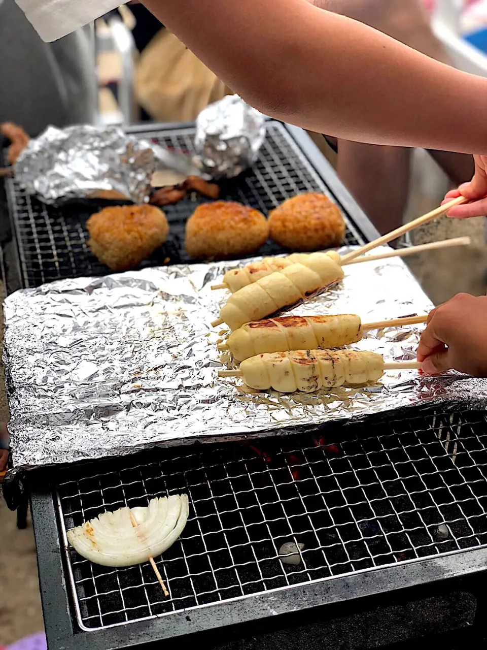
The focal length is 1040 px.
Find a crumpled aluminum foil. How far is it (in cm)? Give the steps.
Location: (86, 164)
Edges: (16, 164), (155, 163)
Span in pixels = sqrt((155 - 16)^2 + (164 - 163)^2) = 139 px
Actual span: about 13.6 cm
Depth = focal length * actual span / span in pixels = 1040 * 13.6 / 139 = 101.8 cm
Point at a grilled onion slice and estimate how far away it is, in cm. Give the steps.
Location: (131, 538)
Edges: (76, 550), (187, 515)
Span in pixels = sqrt((187 - 76)^2 + (550 - 515)^2) = 116 px
Actual span: about 7.6 cm
Depth = focal length * actual span / span in pixels = 1040 * 7.6 / 116 = 68.1 cm
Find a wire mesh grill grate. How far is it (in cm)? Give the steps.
Location: (71, 236)
Edges: (20, 247), (313, 171)
Span in pixels = sqrt((313 - 20)^2 + (247 - 171)^2) = 303 px
Actual span: about 29.1 cm
Depth = focal length * actual span / span in pixels = 1040 * 29.1 / 303 = 99.9 cm
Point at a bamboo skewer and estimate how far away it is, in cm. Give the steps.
Location: (393, 254)
Edges: (210, 287), (471, 240)
Span in pixels = sqrt((471 - 210)^2 + (287 - 240)^2) = 265 px
Actual span: about 22.0 cm
Depth = focal length * actual span / span in pixels = 1040 * 22.0 / 265 = 86.3 cm
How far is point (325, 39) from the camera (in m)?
0.616
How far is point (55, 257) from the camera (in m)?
0.937
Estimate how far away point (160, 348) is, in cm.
79.0
